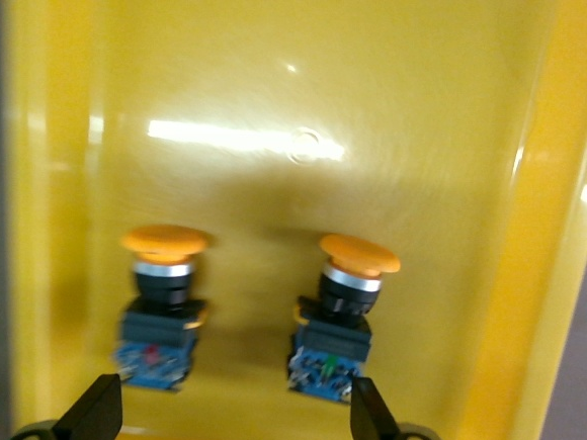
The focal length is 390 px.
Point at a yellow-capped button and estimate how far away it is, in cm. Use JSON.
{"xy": [358, 257], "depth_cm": 18.2}
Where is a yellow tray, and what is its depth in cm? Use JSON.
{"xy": [430, 116], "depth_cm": 19.5}
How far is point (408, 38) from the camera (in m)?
0.189
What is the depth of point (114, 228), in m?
0.209
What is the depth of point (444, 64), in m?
0.190
